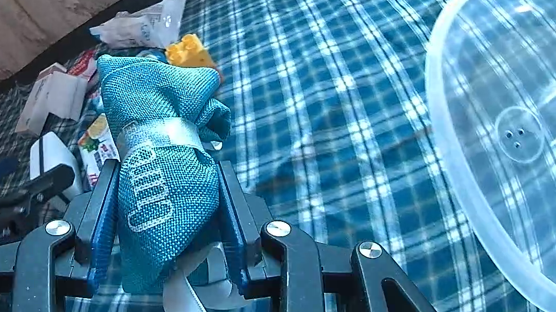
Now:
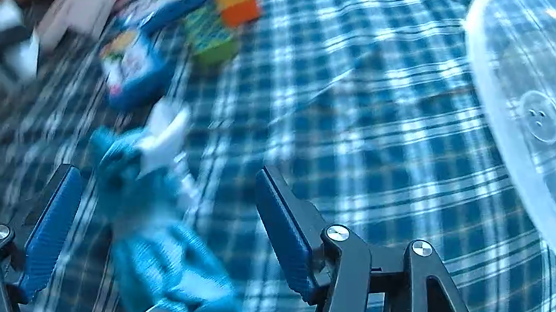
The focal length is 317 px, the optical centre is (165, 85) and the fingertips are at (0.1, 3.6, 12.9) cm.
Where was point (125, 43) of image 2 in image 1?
[100, 129]
